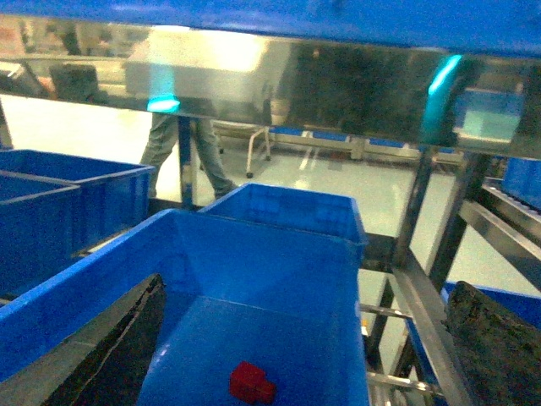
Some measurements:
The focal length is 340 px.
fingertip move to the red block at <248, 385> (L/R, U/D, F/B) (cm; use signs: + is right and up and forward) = -5, -33, 18
